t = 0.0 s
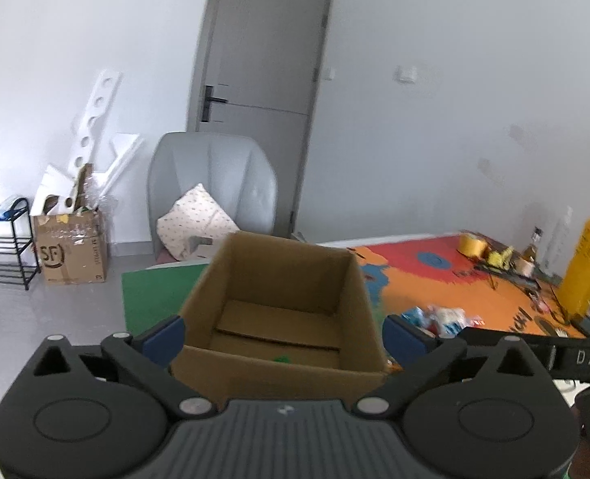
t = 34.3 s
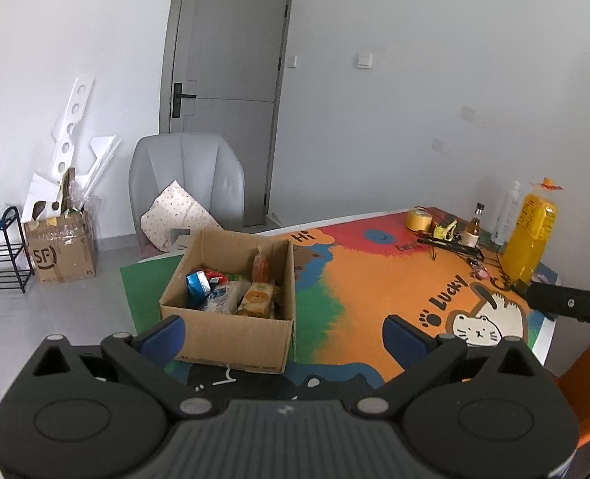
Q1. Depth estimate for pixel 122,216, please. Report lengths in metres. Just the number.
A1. 1.822

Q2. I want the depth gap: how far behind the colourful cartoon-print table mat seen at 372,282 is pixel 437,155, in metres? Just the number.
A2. 0.593

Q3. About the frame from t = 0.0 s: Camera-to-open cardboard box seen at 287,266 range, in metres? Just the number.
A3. 0.375

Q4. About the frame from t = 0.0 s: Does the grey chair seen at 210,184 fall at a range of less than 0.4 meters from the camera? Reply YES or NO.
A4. NO

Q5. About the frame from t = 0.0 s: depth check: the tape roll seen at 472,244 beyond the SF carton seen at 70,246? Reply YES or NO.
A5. NO

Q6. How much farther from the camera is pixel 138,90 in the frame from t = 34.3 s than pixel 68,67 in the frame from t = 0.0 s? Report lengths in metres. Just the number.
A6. 0.392

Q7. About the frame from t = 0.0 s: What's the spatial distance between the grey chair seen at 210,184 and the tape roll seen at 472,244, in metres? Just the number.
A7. 0.891

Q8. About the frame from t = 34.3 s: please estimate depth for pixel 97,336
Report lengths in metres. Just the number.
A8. 1.179

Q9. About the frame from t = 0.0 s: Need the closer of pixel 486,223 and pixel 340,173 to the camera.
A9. pixel 486,223

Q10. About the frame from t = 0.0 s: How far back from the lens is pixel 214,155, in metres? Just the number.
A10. 1.064

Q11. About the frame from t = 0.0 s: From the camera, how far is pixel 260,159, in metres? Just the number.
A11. 1.095

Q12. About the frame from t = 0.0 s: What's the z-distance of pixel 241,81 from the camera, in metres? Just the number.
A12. 1.737

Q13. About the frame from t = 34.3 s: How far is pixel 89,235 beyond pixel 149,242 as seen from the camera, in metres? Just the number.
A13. 0.509

